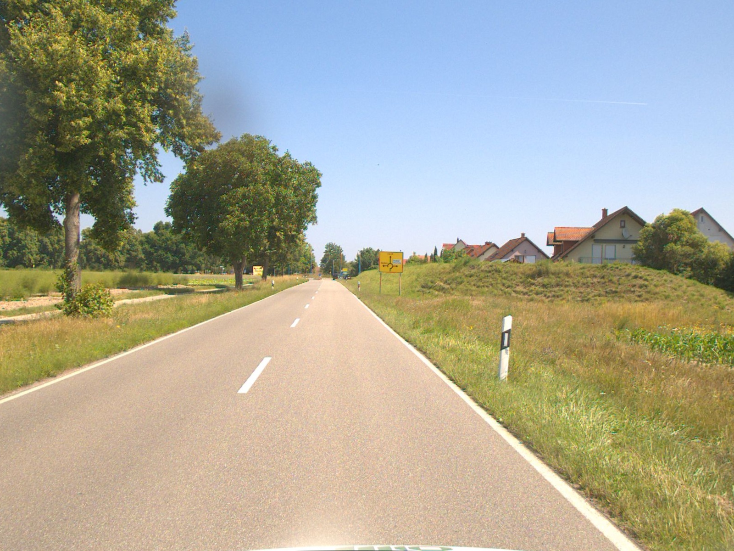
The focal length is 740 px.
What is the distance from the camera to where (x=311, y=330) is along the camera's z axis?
1962cm

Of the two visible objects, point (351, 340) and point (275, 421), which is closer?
point (275, 421)

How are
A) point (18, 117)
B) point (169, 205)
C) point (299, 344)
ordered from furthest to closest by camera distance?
point (169, 205), point (18, 117), point (299, 344)

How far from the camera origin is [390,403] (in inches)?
349

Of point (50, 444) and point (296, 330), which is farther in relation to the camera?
point (296, 330)

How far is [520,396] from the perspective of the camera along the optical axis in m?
8.62

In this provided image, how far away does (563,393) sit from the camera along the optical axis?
834 cm

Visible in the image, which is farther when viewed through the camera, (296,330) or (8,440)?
(296,330)

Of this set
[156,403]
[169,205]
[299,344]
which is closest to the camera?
[156,403]

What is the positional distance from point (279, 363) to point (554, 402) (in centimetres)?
560

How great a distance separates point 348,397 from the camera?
9237 millimetres

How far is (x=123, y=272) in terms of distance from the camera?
2474 inches

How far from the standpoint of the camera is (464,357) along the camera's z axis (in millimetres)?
12600

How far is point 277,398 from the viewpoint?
896 cm

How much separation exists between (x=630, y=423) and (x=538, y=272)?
46.0 meters

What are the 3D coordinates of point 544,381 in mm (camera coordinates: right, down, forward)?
(2352, 1330, 9846)

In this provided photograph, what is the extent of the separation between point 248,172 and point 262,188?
276 centimetres

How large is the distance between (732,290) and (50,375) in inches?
1799

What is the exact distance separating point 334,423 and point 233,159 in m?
49.1

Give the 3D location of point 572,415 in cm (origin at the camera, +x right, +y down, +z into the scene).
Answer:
(208, 135, 753)

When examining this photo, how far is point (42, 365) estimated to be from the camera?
11055 mm

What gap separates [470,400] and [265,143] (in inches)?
2053

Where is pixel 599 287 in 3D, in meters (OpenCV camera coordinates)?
(15.24, 0.74, 48.85)
